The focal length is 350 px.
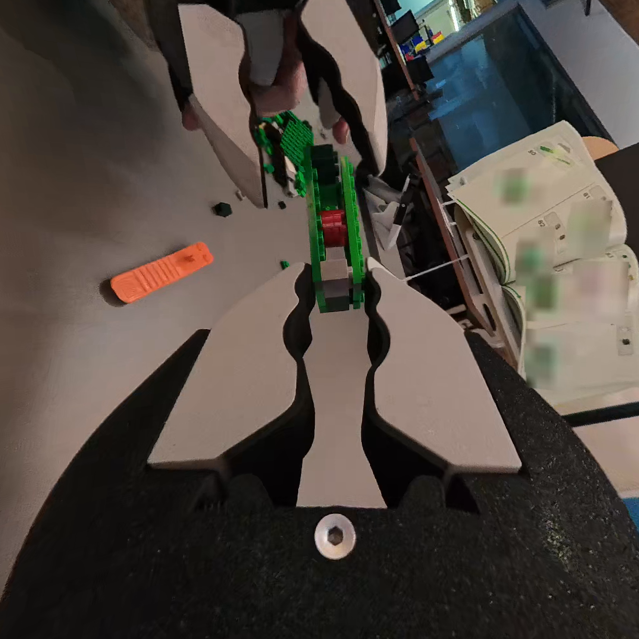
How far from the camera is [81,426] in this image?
0.520 ft

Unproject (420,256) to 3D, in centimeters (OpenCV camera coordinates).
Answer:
(62.7, -39.1, 205.6)

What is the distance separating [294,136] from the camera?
0.43 m

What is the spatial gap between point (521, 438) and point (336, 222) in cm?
10.1

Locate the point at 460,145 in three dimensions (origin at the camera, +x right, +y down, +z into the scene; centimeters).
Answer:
(198.7, -244.5, 457.2)

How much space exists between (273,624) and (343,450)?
11.51 inches

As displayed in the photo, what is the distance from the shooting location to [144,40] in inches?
8.90

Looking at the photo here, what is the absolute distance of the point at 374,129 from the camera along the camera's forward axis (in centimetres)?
16.2

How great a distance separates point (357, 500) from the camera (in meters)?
0.32

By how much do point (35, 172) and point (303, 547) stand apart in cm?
20.9

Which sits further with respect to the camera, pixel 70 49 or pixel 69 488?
pixel 70 49

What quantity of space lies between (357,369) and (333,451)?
0.11 metres

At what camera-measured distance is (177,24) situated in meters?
0.15

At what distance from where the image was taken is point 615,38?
138.74 inches

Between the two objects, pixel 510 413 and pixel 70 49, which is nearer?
pixel 510 413

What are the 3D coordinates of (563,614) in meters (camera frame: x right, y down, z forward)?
(0.030, 0.036, 0.044)

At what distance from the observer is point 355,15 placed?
16.1 cm

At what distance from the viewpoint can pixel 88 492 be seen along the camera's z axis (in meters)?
0.06

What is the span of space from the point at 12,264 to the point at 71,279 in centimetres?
2.2
